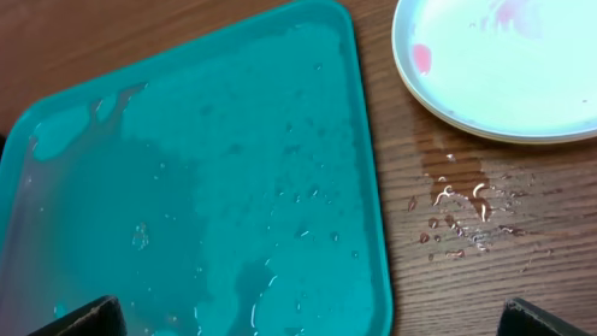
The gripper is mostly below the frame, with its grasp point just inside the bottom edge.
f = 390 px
Looking down from my wrist, is the white plate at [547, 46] off to my left? Yes or no?
Answer: no
For the reddish tint at [421, 52], what's the left/right correction for the gripper in inches? Reply in plain English.
Answer: From here, 3 inches to the right.
How far is the white plate from where the picture was taken in inches? Reply in plain English.
Answer: 10 inches from the camera.
Would the hand remain short of the reddish tint at [421, 52] following a 20 inches forward move along its axis? Yes or no?
Answer: no
